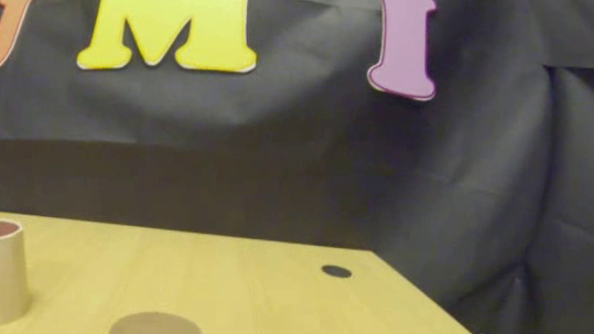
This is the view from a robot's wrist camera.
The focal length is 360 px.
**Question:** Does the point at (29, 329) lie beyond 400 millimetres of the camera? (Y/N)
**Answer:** N.

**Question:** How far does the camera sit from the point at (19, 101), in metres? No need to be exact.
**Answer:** 0.57 metres.

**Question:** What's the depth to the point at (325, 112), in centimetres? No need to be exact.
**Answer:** 67 centimetres.

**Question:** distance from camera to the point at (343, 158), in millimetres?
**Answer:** 683 millimetres.

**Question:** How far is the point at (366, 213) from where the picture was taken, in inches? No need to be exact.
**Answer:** 28 inches.

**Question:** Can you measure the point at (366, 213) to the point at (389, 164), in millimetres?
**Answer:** 121 millimetres.

